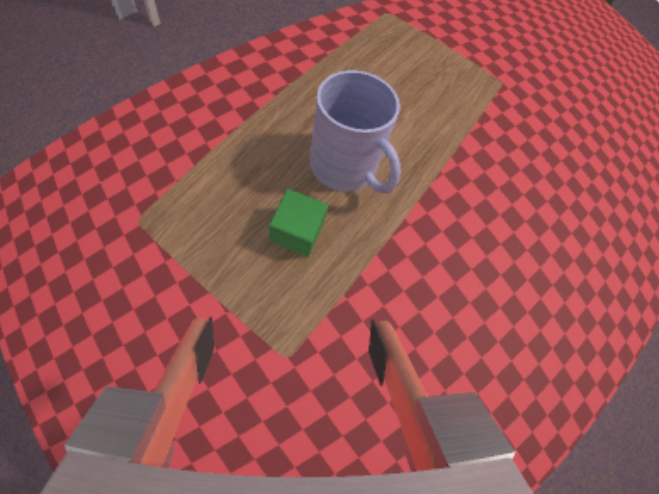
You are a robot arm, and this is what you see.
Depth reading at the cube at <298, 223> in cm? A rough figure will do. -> 37 centimeters
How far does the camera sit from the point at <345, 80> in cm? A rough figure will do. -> 38 centimeters
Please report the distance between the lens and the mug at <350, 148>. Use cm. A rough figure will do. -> 37 centimeters
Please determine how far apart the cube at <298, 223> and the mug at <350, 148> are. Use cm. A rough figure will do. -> 9 centimeters
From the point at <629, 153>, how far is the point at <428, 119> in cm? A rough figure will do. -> 40 centimeters
